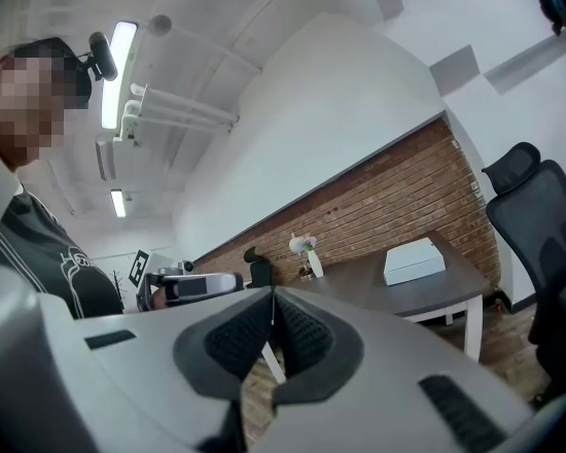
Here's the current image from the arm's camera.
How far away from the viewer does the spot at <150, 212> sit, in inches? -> about 145.7 inches
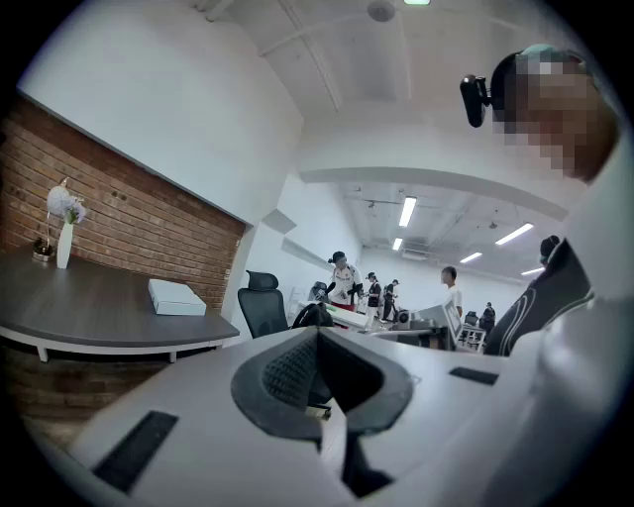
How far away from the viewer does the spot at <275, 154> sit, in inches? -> about 58.0 inches
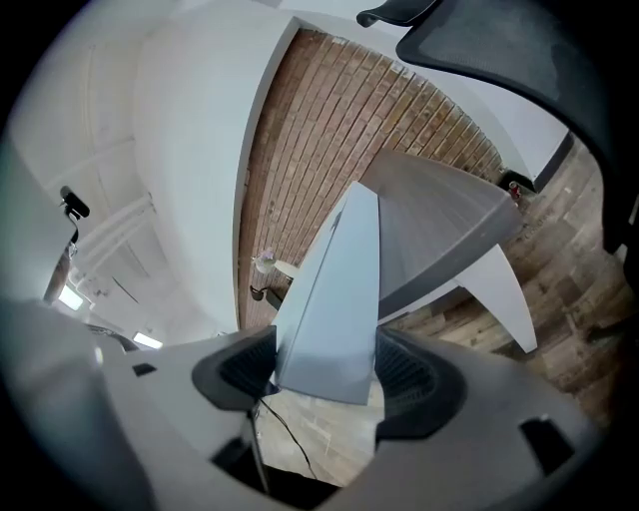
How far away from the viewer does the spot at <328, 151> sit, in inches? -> about 28.9 inches
